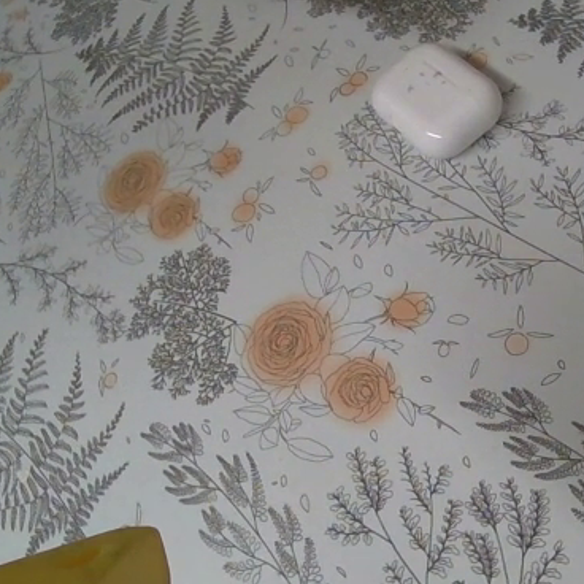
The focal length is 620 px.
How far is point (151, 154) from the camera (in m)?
0.347
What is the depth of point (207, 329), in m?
0.286
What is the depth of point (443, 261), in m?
0.264
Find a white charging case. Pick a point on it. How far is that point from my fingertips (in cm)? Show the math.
Where the fingertips would meet: at (388, 552), depth ≈ 9.3 cm
White charging case: at (434, 99), depth ≈ 27.3 cm
Forward = object depth - fingertip depth = 27.3 - 9.3 = 18.0 cm
Right of the fingertips ≈ 2.2 cm
Down from the fingertips ≈ -13.1 cm
Straight-line distance = √(forward² + right² + down²) = √(18.0² + 2.2² + (-13.1)²) = 22.4 cm
